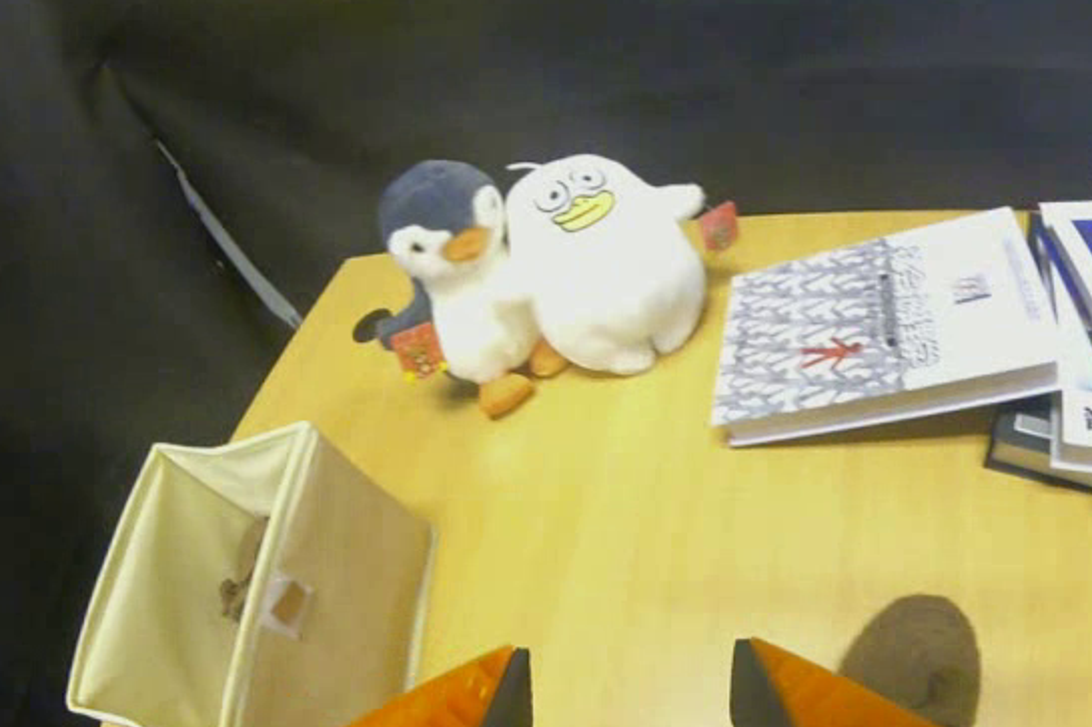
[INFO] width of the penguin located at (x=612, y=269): 14.8 cm
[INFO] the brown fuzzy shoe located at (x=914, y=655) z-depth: 28.9 cm
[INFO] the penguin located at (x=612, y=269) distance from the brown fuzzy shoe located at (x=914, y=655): 36.9 cm
